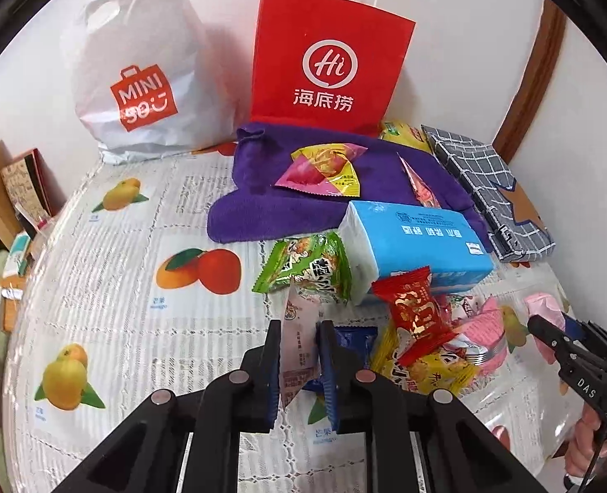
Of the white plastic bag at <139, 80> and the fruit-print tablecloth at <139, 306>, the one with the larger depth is the white plastic bag.
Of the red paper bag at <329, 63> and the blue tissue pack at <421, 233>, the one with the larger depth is the red paper bag.
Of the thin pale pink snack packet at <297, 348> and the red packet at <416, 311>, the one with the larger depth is the red packet.
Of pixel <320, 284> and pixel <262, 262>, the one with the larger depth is pixel <262, 262>.
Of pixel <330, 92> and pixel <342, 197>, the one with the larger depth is pixel <330, 92>.
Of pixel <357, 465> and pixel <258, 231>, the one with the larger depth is pixel <258, 231>.
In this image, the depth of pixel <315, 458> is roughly 5 in.
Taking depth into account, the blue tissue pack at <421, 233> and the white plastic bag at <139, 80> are 15 in apart.
